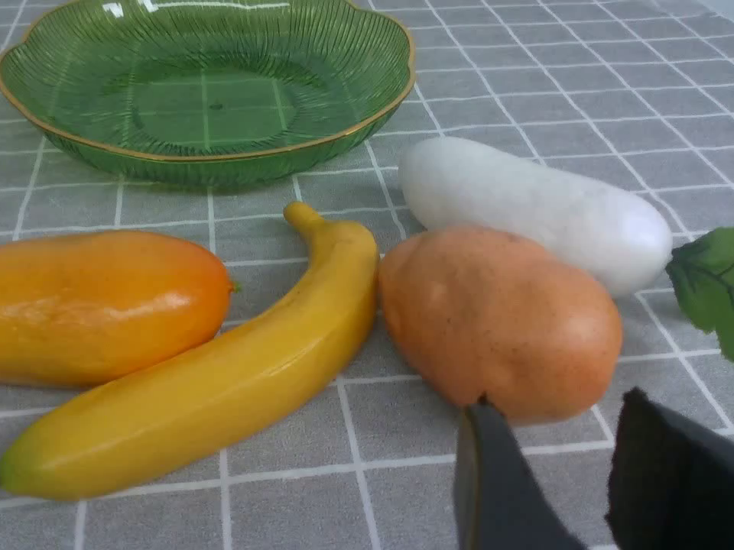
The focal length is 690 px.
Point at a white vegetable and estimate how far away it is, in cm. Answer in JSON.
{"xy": [535, 206], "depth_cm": 28.9}
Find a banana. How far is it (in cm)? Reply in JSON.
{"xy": [214, 382], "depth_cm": 23.6}
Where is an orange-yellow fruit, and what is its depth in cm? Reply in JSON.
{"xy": [61, 305], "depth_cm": 23.9}
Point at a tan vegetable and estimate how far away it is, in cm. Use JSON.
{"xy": [497, 321], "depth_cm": 22.4}
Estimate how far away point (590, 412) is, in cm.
26.8
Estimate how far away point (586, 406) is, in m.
0.228
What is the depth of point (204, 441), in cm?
23.7
